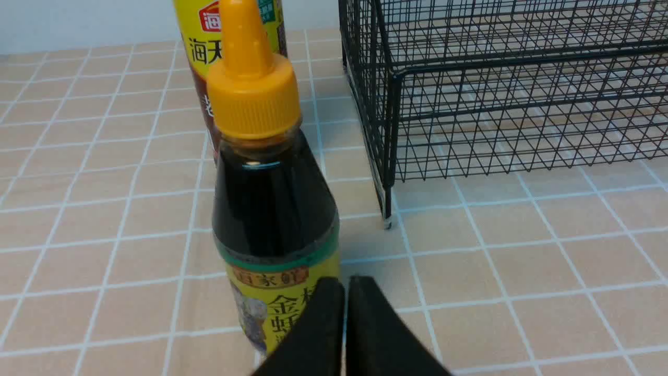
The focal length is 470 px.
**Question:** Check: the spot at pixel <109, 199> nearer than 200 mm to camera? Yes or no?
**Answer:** No.

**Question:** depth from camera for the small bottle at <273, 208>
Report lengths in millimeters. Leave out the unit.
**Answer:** 177

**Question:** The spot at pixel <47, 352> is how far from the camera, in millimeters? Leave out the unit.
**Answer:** 257

